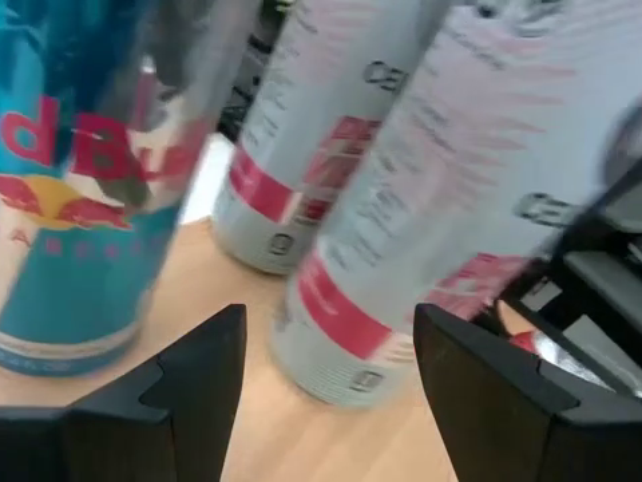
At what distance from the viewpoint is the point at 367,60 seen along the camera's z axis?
13.6cm

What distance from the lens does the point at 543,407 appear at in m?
0.062

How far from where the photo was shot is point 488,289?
4.86 inches

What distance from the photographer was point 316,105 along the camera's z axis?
5.75 inches

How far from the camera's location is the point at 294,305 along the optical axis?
15.0 cm

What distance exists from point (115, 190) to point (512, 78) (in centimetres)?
8.4

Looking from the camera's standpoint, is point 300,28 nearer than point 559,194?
No

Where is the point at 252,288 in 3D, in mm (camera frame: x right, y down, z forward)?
(-30, 20, 183)

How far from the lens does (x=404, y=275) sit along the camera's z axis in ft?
0.397

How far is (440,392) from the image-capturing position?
0.302 feet

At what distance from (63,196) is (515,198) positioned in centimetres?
9.8

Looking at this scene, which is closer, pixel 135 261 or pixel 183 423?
pixel 183 423

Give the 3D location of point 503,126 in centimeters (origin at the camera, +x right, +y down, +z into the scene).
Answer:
(3.9, -2.5, 9.6)

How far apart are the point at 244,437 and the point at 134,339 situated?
0.046 meters

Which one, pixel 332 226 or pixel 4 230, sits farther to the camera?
pixel 332 226

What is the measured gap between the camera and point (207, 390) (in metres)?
0.071
